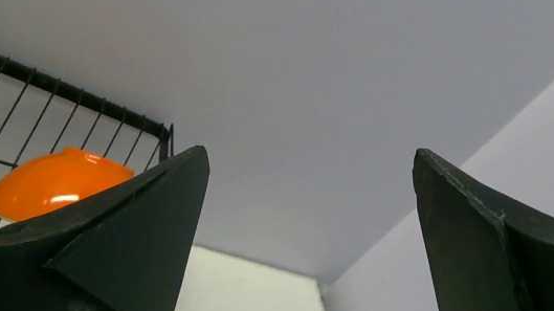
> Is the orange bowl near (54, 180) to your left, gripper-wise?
Yes
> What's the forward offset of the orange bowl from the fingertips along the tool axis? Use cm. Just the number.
6.0
